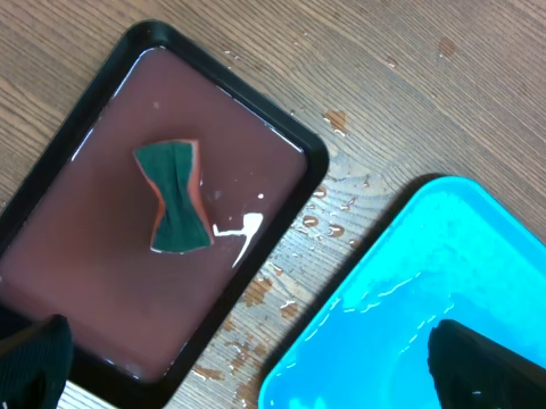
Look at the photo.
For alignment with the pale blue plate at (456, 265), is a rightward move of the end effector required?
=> yes
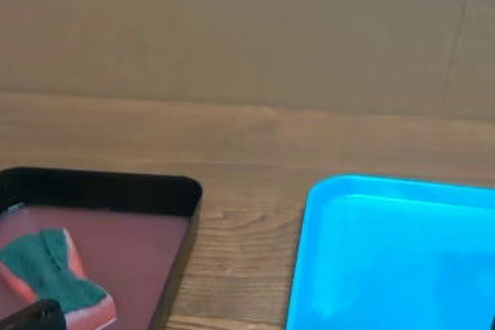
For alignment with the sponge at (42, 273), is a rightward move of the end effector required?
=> no
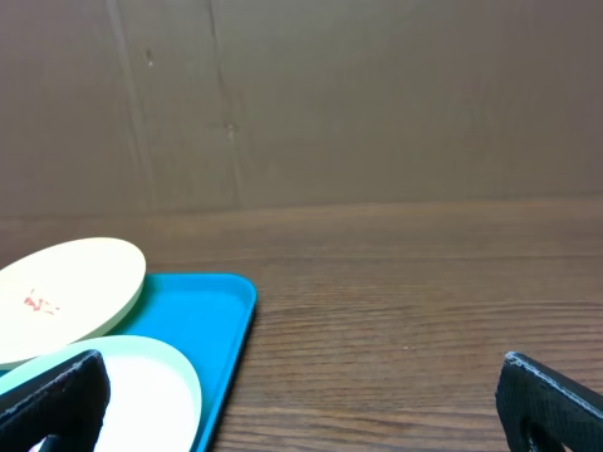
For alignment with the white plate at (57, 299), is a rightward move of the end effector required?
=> no
